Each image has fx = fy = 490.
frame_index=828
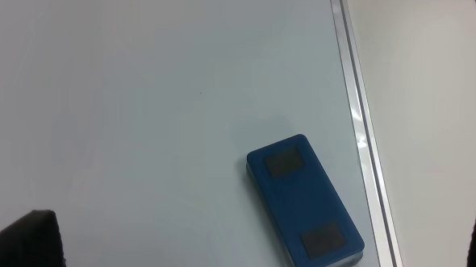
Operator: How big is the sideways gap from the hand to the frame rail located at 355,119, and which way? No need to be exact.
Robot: Right 4 inches.
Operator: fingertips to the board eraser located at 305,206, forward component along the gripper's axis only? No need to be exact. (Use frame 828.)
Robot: 9 inches.
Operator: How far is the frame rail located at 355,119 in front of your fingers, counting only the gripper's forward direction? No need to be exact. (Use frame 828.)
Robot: 13 inches.
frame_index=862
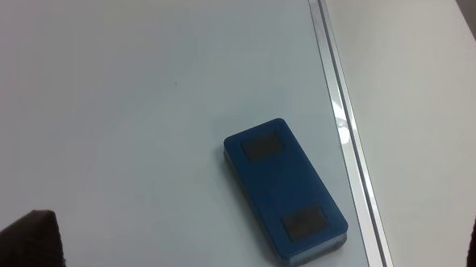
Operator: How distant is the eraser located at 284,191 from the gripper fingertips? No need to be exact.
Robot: 10 inches.
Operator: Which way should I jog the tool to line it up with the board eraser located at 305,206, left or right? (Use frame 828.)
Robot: Right.
